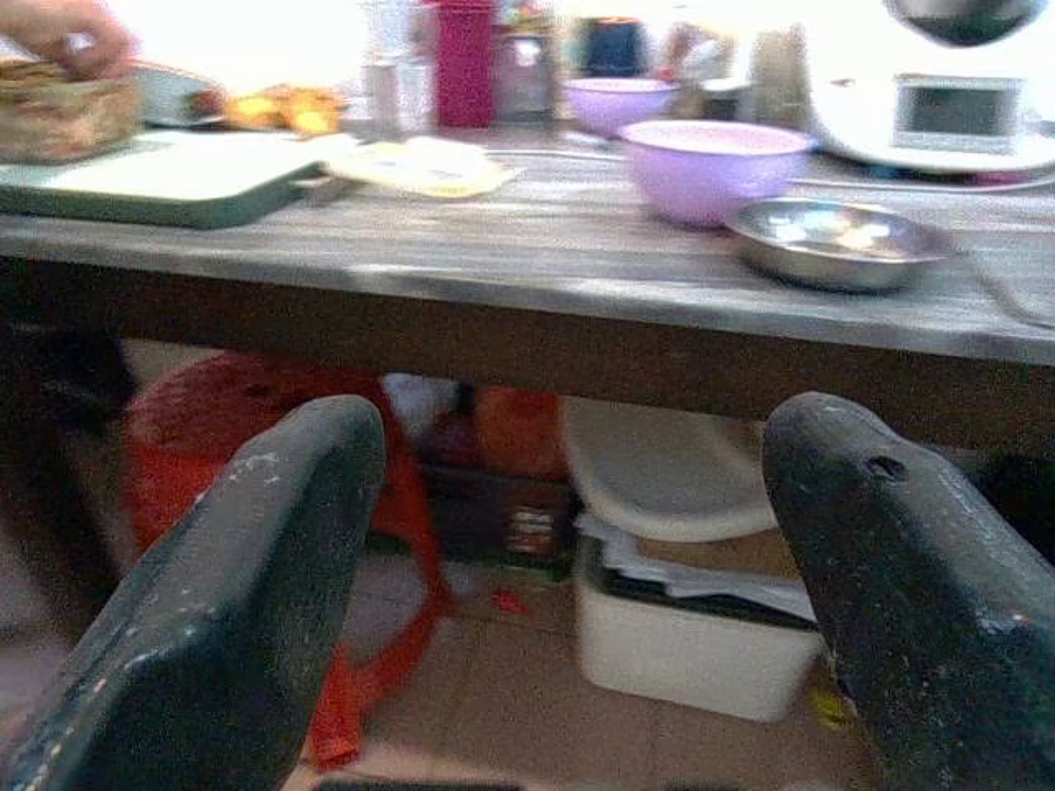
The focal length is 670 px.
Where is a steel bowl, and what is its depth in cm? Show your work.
Location: (811, 259)
Opposite edges: (731, 230), (936, 261)
Apparent size = √((936 - 731)² + (261 - 230)²) = 207 px
Physical size ≈ 11.8 cm
Depth = focal length × physical size / apparent size = 670 × 11.8 / 207 = 38.2 cm
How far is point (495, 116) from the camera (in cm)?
92.7
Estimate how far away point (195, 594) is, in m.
0.06
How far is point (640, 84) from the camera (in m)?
0.84
